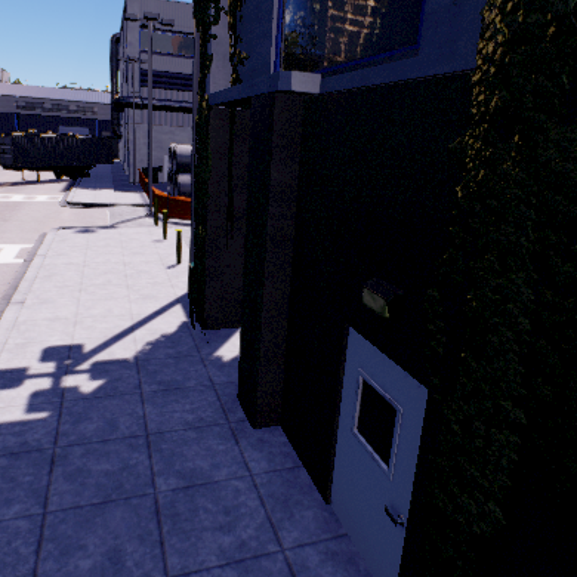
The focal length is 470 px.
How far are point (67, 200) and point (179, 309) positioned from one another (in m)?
20.0

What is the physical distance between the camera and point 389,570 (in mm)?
4838

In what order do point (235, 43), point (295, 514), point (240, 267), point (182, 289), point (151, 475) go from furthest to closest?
point (182, 289), point (240, 267), point (235, 43), point (151, 475), point (295, 514)

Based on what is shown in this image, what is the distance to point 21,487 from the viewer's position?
5952 mm

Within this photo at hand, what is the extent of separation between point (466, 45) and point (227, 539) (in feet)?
17.7

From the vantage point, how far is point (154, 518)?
5.66 metres

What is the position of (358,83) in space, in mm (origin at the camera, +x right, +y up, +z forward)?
(722, 2126, 4809)

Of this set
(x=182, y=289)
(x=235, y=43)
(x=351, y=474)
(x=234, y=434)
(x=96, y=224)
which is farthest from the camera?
(x=96, y=224)

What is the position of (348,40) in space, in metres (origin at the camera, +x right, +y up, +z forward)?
(0.67, 2.80, 5.22)

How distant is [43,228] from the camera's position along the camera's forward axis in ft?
70.5

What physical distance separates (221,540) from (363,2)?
607cm

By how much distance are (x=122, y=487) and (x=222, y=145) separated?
22.1 ft

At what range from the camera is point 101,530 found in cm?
543

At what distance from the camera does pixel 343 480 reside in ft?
18.7

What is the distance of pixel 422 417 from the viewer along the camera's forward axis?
4201 millimetres

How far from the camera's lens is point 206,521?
5.68m

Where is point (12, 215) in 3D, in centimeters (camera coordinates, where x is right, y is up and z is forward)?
(-1426, 382, 2403)

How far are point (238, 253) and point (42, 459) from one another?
225 inches

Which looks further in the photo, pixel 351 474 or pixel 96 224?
pixel 96 224

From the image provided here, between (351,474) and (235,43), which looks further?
(235,43)

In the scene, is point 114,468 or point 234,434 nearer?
point 114,468

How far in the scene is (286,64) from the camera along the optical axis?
7.01 m

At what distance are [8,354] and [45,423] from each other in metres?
2.78
